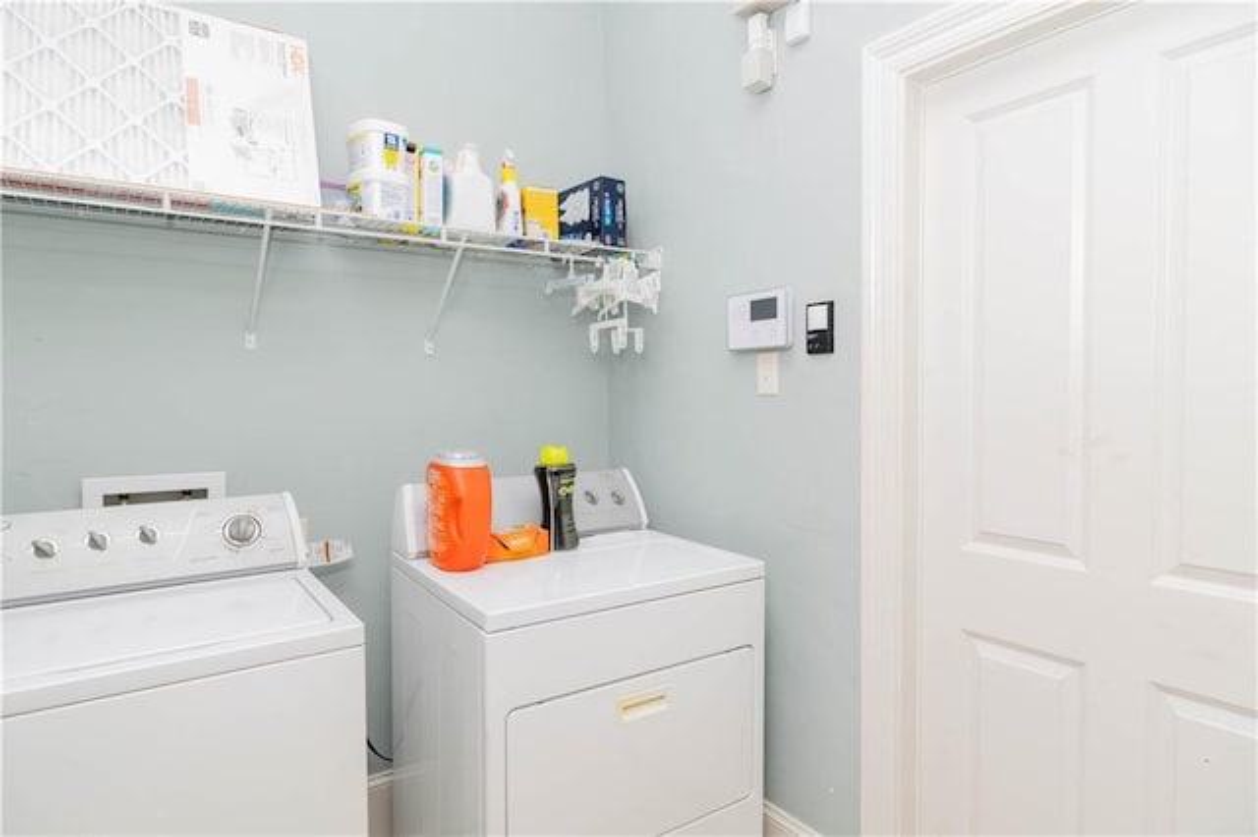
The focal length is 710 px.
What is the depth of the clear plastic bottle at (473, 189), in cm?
201.6
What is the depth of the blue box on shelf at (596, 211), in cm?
228.7
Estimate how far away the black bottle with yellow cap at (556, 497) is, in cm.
197.5
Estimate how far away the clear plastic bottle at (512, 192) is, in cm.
211.9
